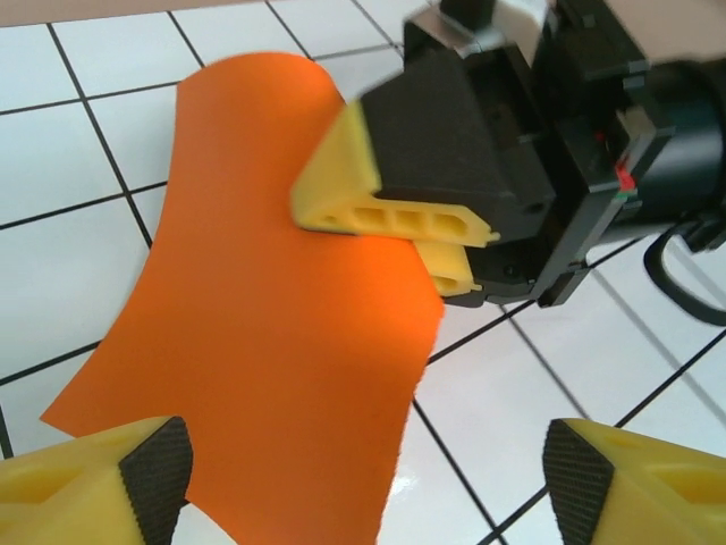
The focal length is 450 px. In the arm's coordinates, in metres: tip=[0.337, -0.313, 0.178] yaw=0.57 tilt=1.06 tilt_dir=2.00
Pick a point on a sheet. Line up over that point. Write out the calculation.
Sheet: at (261, 307)
Where the gripper would land: (331, 473)
Error right in the picture ~ -0.025 m
Error up in the picture ~ 0.052 m
Picture right, in the arm's axes = (cos(yaw), sin(yaw)) = (cos(0.57), sin(0.57)) = (0.842, 0.540)
Picture up, in the arm's axes = (-sin(yaw), cos(yaw)) = (-0.540, 0.842)
Move = error right * picture right + error up * picture up = -0.025 * (0.842, 0.540) + 0.052 * (-0.540, 0.842) = (-0.049, 0.030) m
New position = tip + move = (0.337, -0.313) + (-0.049, 0.030) = (0.288, -0.283) m
Distance to move = sqrt((-0.049)**2 + 0.030**2) = 0.057 m
Lined up to begin with (within 0.02 m)? 0.057 >= 0.02, so no
